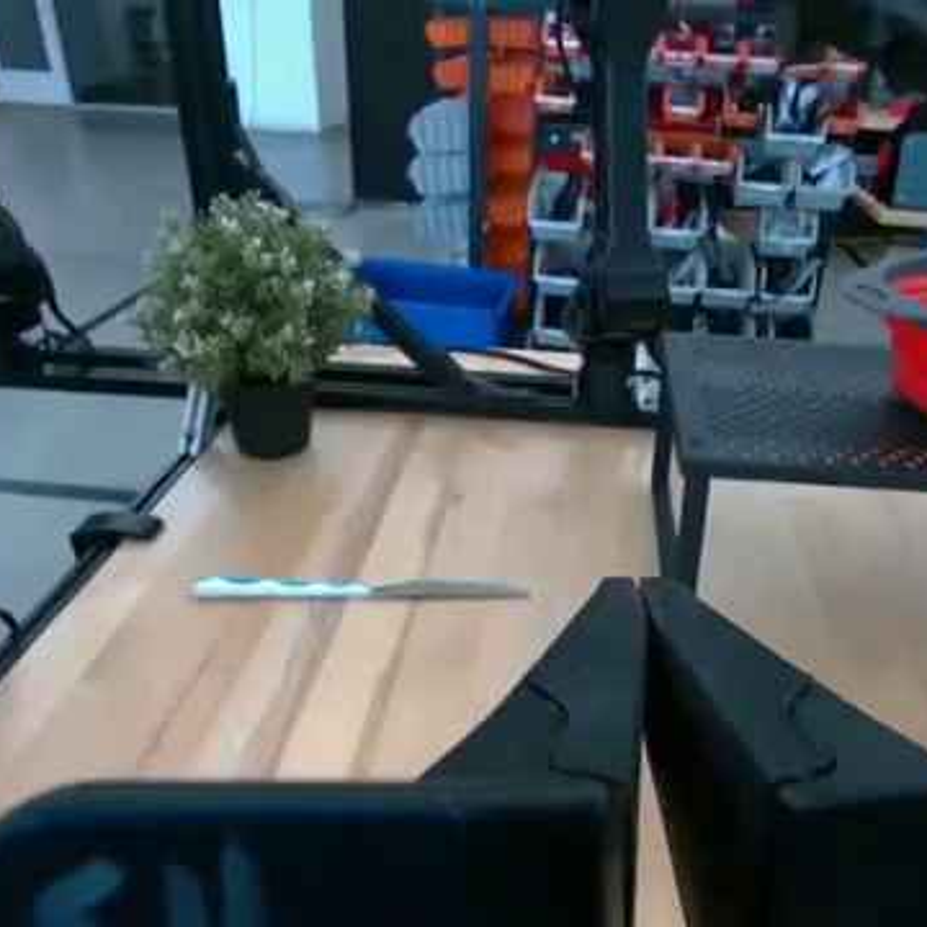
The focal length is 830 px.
[request] If the bushy potted plant were slid straight up to the top edge of the photo, would it still be in the left half?
[A] yes [B] no
[reply] A
[request] If you covered the half of the photo that does show the bushy potted plant, which half would stay visible, left or right?
[A] left [B] right
[reply] B
